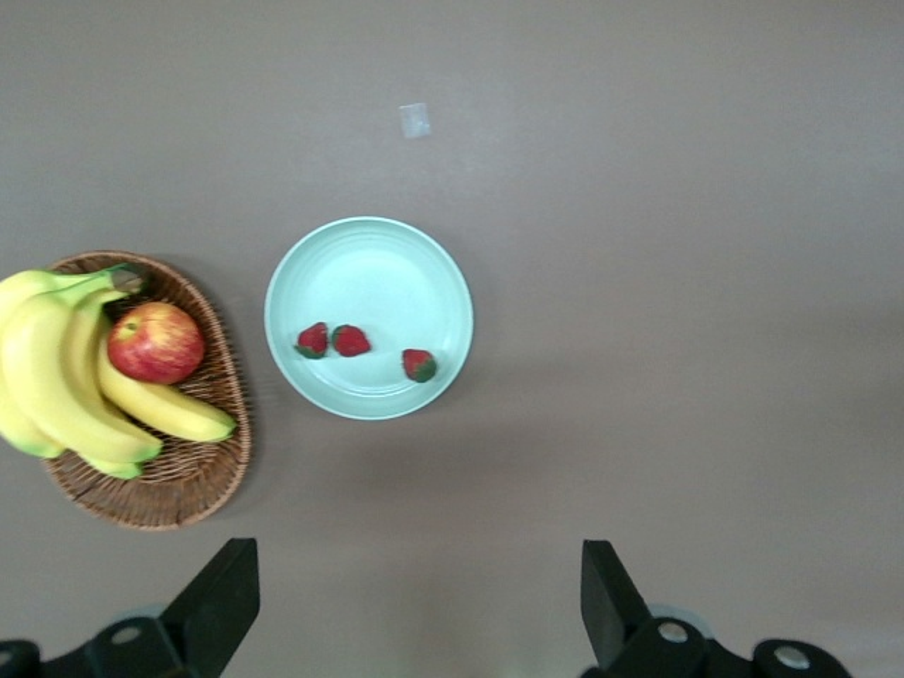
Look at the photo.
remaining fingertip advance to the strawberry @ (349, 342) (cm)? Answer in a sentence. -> For the fingertips to be even with the strawberry @ (349, 342), the arm must advance 37.2 centimeters.
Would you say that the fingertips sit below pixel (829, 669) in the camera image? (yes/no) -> No.
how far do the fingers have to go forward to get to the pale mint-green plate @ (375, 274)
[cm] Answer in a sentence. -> The approach-axis offset between the TCP and the pale mint-green plate @ (375, 274) is 39.0 centimeters.
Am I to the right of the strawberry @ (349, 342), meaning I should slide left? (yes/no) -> yes
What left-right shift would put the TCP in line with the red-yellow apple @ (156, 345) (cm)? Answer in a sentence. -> The lateral shift required before the jaws line up with the red-yellow apple @ (156, 345) is 25.1 centimeters to the left.
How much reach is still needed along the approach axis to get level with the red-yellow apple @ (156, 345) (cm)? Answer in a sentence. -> Along where the gripper points, the separation between its tips and the red-yellow apple @ (156, 345) is 31.2 centimeters.
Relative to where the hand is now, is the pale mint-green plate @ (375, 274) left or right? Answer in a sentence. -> Relative to the gripper, the pale mint-green plate @ (375, 274) is on the left.
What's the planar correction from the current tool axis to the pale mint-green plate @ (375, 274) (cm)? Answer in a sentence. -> Aligning the claw with the pale mint-green plate @ (375, 274) in the end effector's frame takes 7.1 centimeters to the left and 9.8 centimeters up.
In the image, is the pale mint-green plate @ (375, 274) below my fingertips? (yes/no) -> No.
